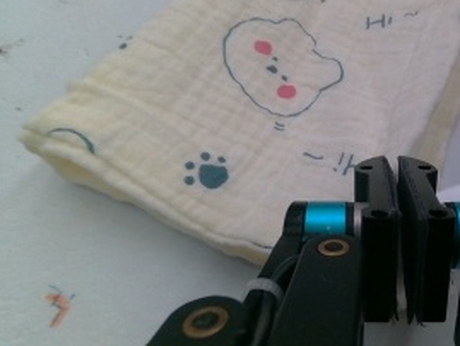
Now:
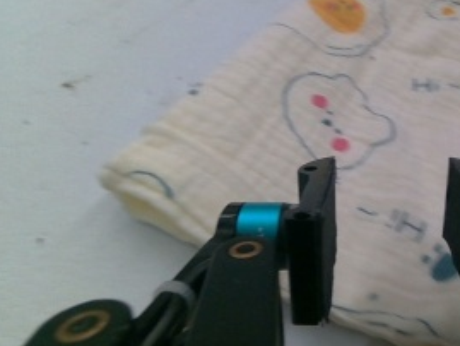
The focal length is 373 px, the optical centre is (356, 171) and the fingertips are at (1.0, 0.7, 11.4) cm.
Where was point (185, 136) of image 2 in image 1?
[112, 90]
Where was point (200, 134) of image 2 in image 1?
[129, 88]
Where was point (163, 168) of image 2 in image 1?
[85, 124]
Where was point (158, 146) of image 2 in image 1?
[82, 103]
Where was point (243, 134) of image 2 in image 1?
[177, 85]
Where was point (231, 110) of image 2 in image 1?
[163, 61]
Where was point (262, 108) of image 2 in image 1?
[198, 58]
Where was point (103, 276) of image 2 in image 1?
[38, 241]
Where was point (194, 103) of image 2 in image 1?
[122, 57]
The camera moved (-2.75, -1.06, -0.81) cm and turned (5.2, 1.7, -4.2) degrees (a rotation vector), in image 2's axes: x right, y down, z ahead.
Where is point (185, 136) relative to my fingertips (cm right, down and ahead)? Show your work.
Same point in image 1: (112, 90)
Lens distortion: small
Corrected for the turn = (112, 90) rotated by (-5.2, -1.7, 4.2) degrees = (106, 106)
Parallax in x = 106 - 185 = -79 px
Pixels from centre = 106 - 356 = -250 px
Depth = (focal length * move right - pixels from centre * move ahead) / parallax = (373 * (-2.75) - (-250) * (-0.81)) / (-79) = (-1025.75 - 202.5) / (-79) = -1228.25 / (-79) = 15.5 cm
Right of the camera = (x - centre x) * depth / focal length = (185 - 356) * 15.5 / 373 = -7.1 cm
Down from the camera = (y - centre y) * depth / focal length = (136 - 171) * 15.5 / 373 = -1.5 cm
From the fingertips = (right, down, depth) - fingertips = (-7.1, -1.5, 15.5) - (1.0, 0.7, 11.4) = (-8.1, -2.2, 4.1) cm
Between the fingers? no
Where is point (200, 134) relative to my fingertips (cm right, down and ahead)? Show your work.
Same point in image 1: (129, 88)
Lens distortion: small
Corrected for the turn = (129, 88) rotated by (-5.2, -1.7, 4.2) degrees = (123, 105)
Parallax in x = 123 - 200 = -77 px
Pixels from centre = 123 - 356 = -233 px
Depth = (focal length * move right - pixels from centre * move ahead) / parallax = (373 * (-2.75) - (-233) * (-0.81)) / (-77) = (-1025.75 - 188.73) / (-77) = -1214.48 / (-77) = 15.8 cm
Right of the camera = (x - centre x) * depth / focal length = (200 - 356) * 15.8 / 373 = -6.6 cm
Down from the camera = (y - centre y) * depth / focal length = (134 - 171) * 15.8 / 373 = -1.6 cm
From the fingertips = (right, down, depth) - fingertips = (-6.6, -1.6, 15.8) - (1.0, 0.7, 11.4) = (-7.6, -2.3, 4.4) cm
Between the fingers? no
